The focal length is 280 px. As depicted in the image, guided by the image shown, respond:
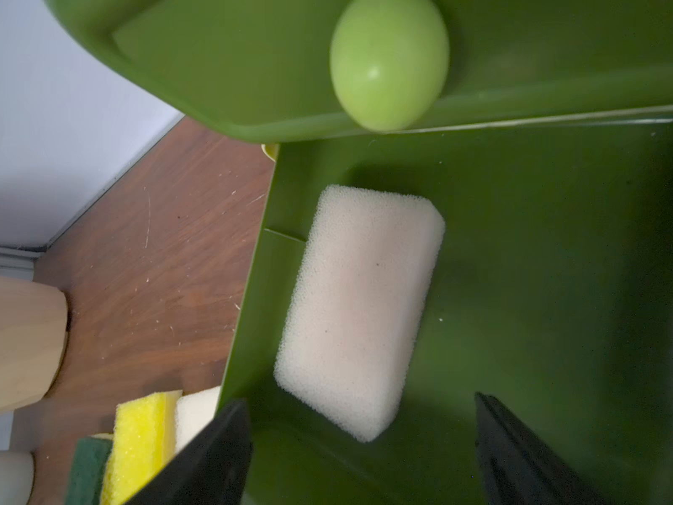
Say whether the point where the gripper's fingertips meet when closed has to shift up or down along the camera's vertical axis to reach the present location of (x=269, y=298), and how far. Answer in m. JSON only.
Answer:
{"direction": "up", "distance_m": 0.023}

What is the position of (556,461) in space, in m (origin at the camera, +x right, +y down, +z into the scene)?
(0.051, 0.045, 0.063)

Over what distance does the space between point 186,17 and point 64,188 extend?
53.0 cm

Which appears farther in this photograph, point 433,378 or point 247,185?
point 247,185

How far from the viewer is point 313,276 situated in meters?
0.174

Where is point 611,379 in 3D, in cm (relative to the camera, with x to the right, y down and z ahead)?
(11.5, 5.0, 11.2)

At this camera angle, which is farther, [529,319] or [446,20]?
[529,319]

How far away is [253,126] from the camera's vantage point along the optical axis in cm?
11.7

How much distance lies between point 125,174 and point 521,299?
1.862 ft

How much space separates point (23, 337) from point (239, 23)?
19.90 inches

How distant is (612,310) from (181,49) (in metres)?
0.182

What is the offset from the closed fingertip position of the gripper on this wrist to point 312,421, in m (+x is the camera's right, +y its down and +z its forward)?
(-0.020, 0.048, 0.082)

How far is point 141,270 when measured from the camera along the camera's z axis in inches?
14.63

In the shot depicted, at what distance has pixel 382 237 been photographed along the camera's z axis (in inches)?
6.08

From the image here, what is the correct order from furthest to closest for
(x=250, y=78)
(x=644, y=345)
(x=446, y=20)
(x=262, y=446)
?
(x=262, y=446), (x=644, y=345), (x=250, y=78), (x=446, y=20)

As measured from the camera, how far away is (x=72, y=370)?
0.408 m

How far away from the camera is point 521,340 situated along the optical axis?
0.132 meters

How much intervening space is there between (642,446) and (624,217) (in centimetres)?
8.7

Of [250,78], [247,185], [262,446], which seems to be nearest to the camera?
[250,78]

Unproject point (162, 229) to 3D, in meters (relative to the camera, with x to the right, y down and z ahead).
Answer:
(-0.217, -0.026, 0.366)

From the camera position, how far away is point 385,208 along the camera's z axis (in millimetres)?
158

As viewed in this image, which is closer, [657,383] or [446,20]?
[446,20]

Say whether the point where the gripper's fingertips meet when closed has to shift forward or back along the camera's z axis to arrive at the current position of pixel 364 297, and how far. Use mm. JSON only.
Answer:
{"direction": "forward", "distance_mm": 57}

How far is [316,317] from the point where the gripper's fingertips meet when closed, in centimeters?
7.5

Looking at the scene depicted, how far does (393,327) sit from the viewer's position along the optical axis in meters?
0.140

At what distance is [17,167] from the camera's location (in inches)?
15.95

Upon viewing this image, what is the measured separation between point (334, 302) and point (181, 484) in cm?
10.4
